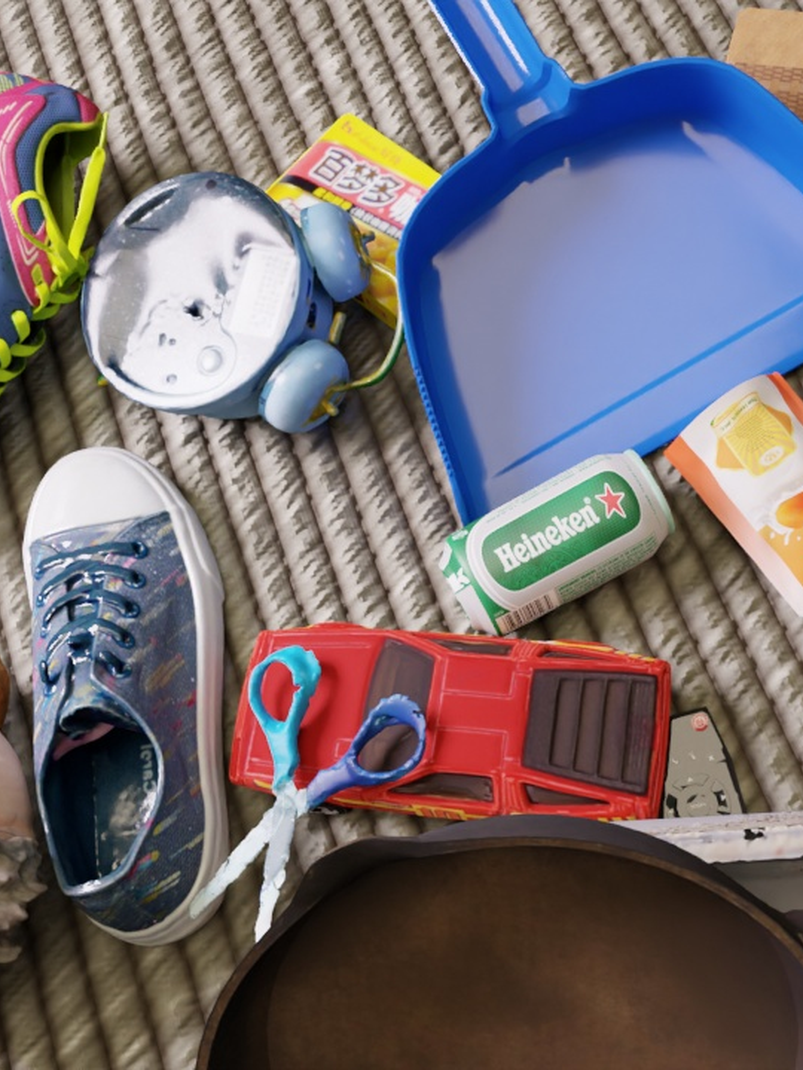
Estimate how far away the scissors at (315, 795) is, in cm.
55.8
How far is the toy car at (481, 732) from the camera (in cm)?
59.0
